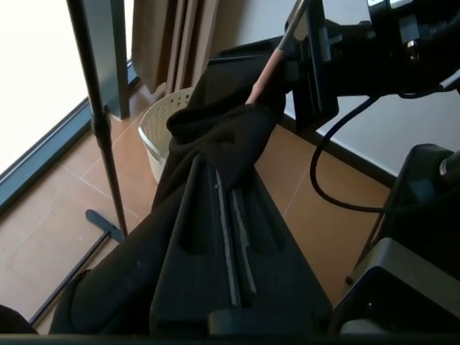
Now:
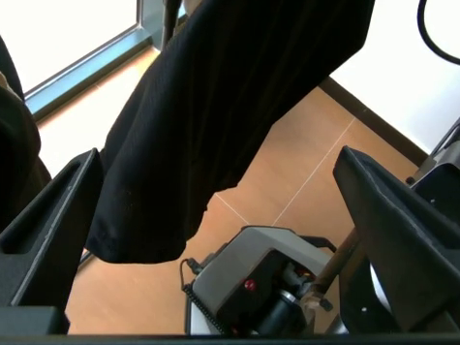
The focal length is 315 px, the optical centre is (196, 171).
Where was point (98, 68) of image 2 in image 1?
[58, 147]
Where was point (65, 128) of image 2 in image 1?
[33, 214]
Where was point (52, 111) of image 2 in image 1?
[18, 199]
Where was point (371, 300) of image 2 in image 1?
out of view
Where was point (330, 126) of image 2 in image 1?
[295, 161]
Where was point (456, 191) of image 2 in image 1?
[389, 292]
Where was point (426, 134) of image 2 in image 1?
[384, 156]
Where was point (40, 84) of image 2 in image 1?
[1, 174]
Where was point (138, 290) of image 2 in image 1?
out of view
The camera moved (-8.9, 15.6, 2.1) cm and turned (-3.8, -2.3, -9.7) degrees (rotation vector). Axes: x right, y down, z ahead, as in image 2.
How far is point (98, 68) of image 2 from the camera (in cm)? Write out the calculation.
Match in image 1: (58, 147)
Lens distortion: small
Corrected for the turn = (58, 147) rotated by (3.8, 2.3, 9.7) degrees = (79, 105)
Shift in y = 105 - 68 = 37 px
Pixels from centre = 105 - 171 = -66 px
Depth = (focal length * move down - pixels from centre * move ahead) / shift = (315 * 15.6 - (-66) * 2.1) / 37 = (4914 - (-138.6)) / 37 = 5052.6 / 37 = 136.6 cm
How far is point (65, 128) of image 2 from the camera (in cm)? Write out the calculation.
Match in image 1: (33, 214)
Lens distortion: small
Corrected for the turn = (33, 214) rotated by (3.8, 2.3, 9.7) degrees = (46, 166)
Shift in y = 166 - 128 = 38 px
Pixels from centre = 166 - 171 = -5 px
Depth = (focal length * move down - pixels from centre * move ahead) / shift = (315 * 15.6 - (-5) * 2.1) / 38 = (4914 - (-10.5)) / 38 = 4924.5 / 38 = 129.6 cm
